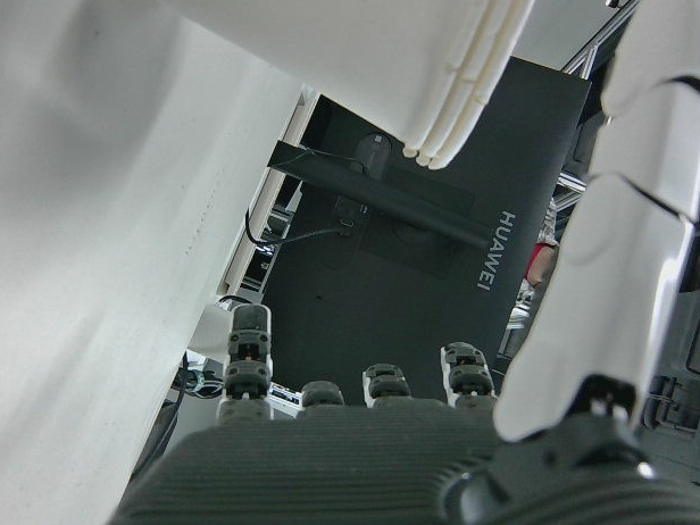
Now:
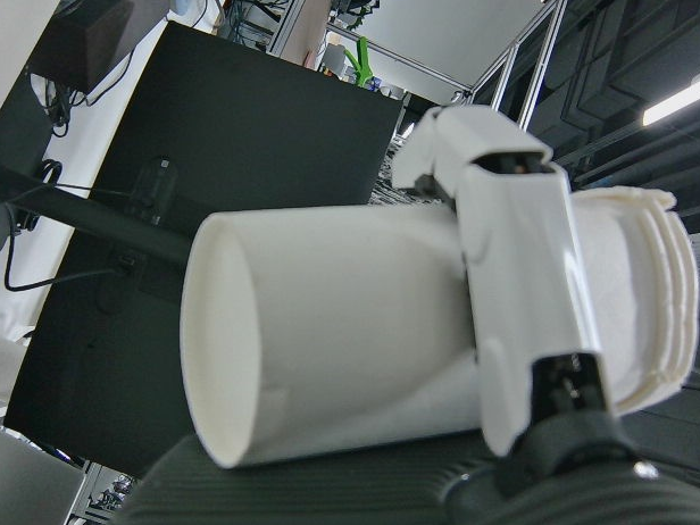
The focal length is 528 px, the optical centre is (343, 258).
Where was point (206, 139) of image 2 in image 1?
hidden
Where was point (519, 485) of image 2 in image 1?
on the gripper
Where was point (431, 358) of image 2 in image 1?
out of view
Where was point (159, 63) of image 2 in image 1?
hidden
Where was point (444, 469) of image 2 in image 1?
on the gripper
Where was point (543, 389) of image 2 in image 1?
on the gripper
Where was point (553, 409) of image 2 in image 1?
on the gripper
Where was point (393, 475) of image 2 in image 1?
on the gripper
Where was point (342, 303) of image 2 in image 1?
out of view
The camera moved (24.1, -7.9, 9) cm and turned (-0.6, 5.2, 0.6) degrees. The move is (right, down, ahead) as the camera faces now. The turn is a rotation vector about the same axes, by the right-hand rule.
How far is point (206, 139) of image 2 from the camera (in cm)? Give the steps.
In image 1: hidden, so can't triangulate
Depth ≈ 62.8 cm
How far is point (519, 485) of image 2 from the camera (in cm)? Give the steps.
In image 1: it moves with the camera, so can't triangulate
Depth ≈ 7.6 cm
